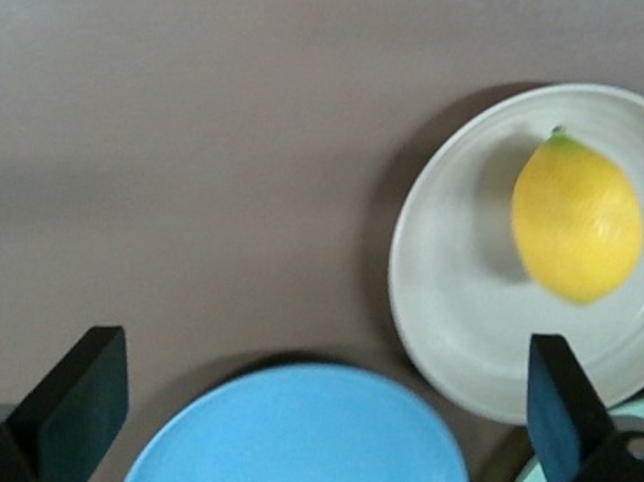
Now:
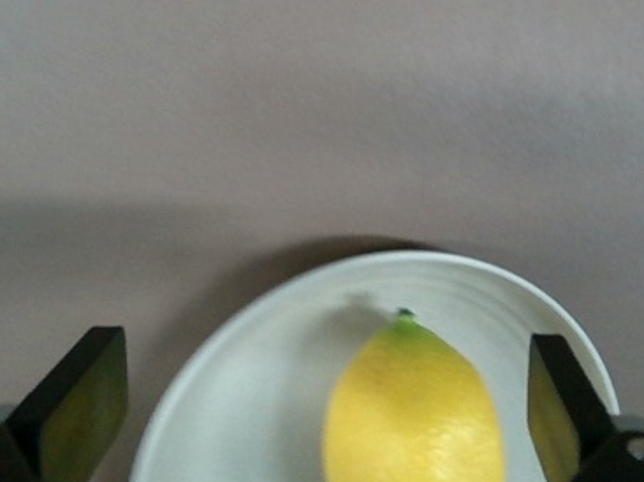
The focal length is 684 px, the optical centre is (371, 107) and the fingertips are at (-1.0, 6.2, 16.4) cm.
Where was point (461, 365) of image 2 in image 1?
[604, 159]
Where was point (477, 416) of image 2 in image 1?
[620, 189]
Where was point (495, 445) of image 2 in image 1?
[634, 206]
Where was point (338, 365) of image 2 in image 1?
[514, 174]
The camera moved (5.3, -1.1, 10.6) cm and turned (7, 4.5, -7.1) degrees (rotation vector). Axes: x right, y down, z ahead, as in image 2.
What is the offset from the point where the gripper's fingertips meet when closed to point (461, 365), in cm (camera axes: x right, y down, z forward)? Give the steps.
Same point in image 1: (604, 159)
Lens distortion: small
With the camera's turn undone = (604, 159) rotated by (-7, -4.5, 7.1) degrees = (536, 267)
Disparity in y = 267 - 365 = -98 px
Pixels from centre = 267 - 107 = 160 px
Depth = (focal length × move down - pixels from centre × move ahead) / disparity = (684 × (-1.1) - 160 × 10.6) / (-98) = (-752.4 - 1696) / (-98) = -2448.4 / (-98) = 25.0 cm
Right of the camera = (x - centre x) × depth / focal length = (461 - 371) × 25.0 / 684 = 3.3 cm
Down from the camera = (y - centre y) × depth / focal length = (365 - 107) × 25.0 / 684 = 9.4 cm
Offset = (right, down, depth) - fingertips = (3.3, 9.4, 25.0) - (-1.0, 6.2, 16.4) = (4.3, 3.2, 8.6) cm
Would closing now pinch that exact spot? no
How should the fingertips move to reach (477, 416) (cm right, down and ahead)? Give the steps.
Same point in image 1: (620, 189)
Lens distortion: small
With the camera's turn undone = (620, 189) rotated by (-7, -4.5, 7.1) degrees = (549, 299)
Disparity in y = 299 - 416 = -117 px
Pixels from centre = 299 - 107 = 192 px
Depth = (focal length × move down - pixels from centre × move ahead) / disparity = (684 × (-1.1) - 192 × 10.6) / (-117) = (-752.4 - 2035.2) / (-117) = -2787.6 / (-117) = 23.8 cm
Right of the camera = (x - centre x) × depth / focal length = (477 - 371) × 23.8 / 684 = 3.7 cm
Down from the camera = (y - centre y) × depth / focal length = (416 - 107) × 23.8 / 684 = 10.8 cm
Offset = (right, down, depth) - fingertips = (3.7, 10.8, 23.8) - (-1.0, 6.2, 16.4) = (4.7, 4.6, 7.4) cm
Would closing now pinch that exact spot? no
